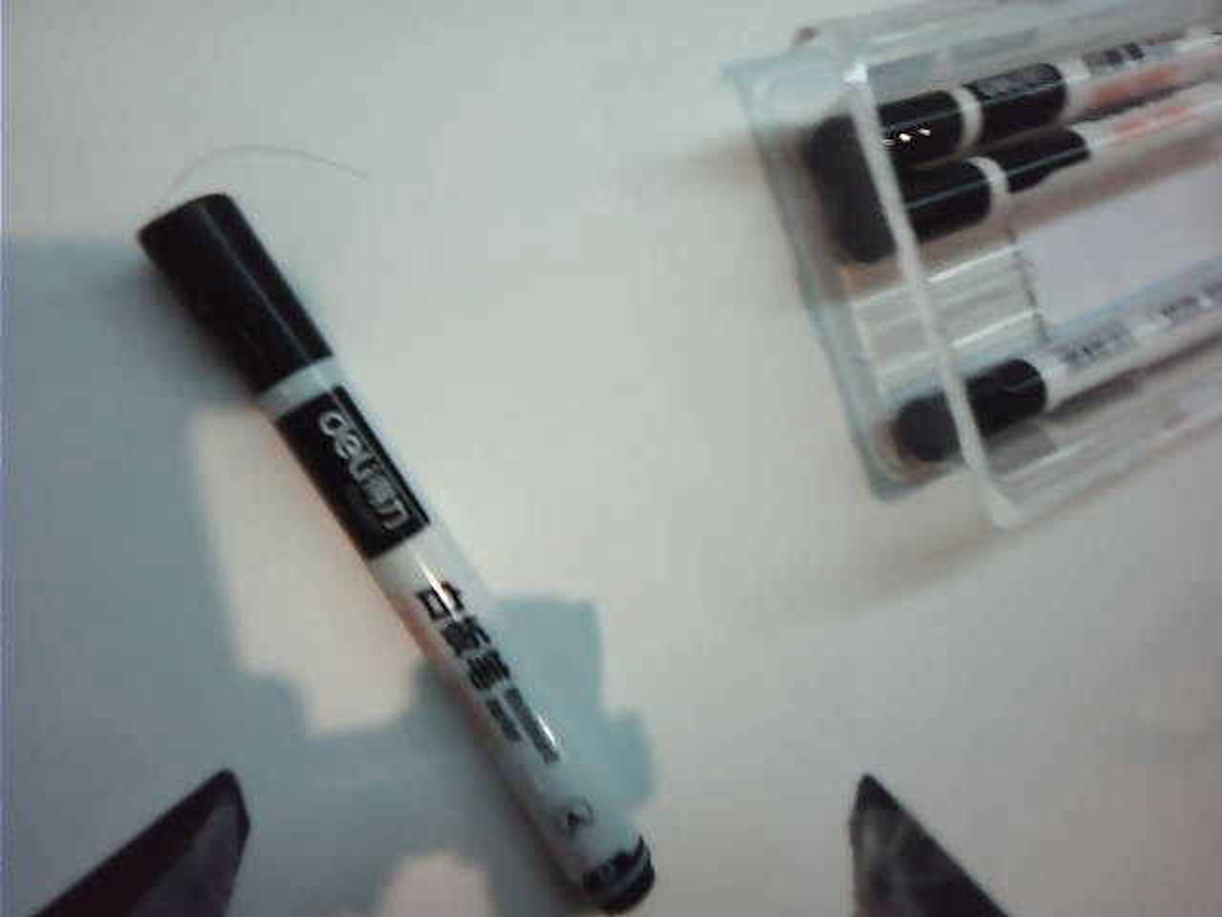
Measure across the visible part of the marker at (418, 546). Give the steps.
Real size ~ 1.4 cm
Edge pixels: (374, 576), (442, 530)
Size in pixels = sqrt((442 - 374)**2 + (576 - 530)**2) = 82 px
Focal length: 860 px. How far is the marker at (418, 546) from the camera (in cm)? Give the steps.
Depth = focal length * real size / size in pixels = 860 * 1.4 / 82 = 14.7 cm
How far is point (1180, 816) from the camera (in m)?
0.23
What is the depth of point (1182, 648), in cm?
23.5
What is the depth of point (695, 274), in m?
0.19
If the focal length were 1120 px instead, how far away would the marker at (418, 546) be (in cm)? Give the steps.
Depth = focal length * real size / size in pixels = 1120 * 1.4 / 82 = 19.1 cm
